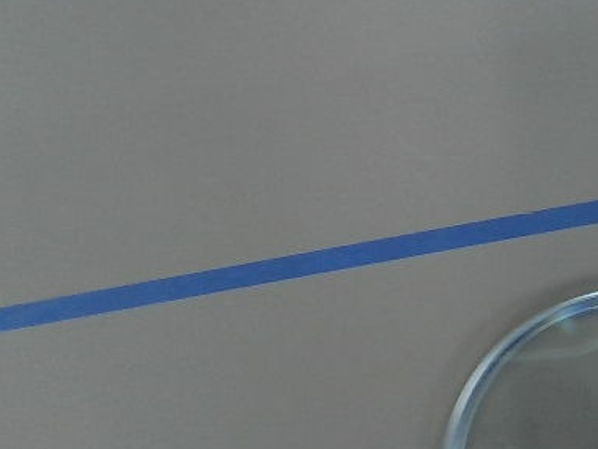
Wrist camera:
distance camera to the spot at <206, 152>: 326 mm
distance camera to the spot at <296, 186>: 324 mm
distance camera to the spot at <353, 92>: 325 mm
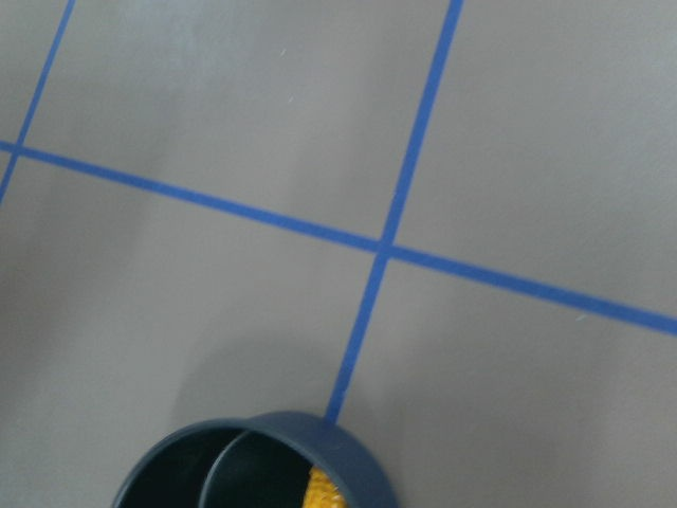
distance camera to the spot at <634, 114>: 326 mm
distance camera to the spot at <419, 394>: 333 mm
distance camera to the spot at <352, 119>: 389 mm
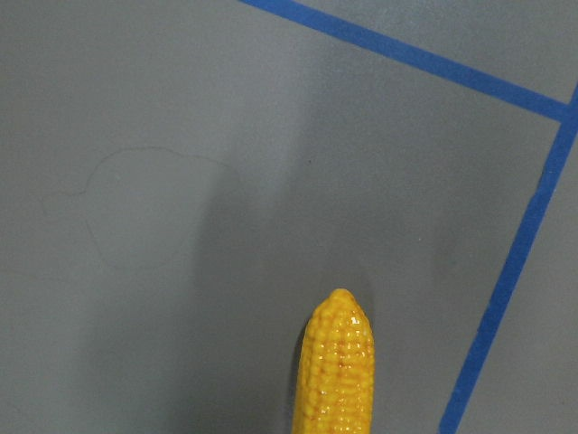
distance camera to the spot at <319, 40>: 219 mm
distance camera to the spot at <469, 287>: 223 mm
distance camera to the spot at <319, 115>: 220 mm
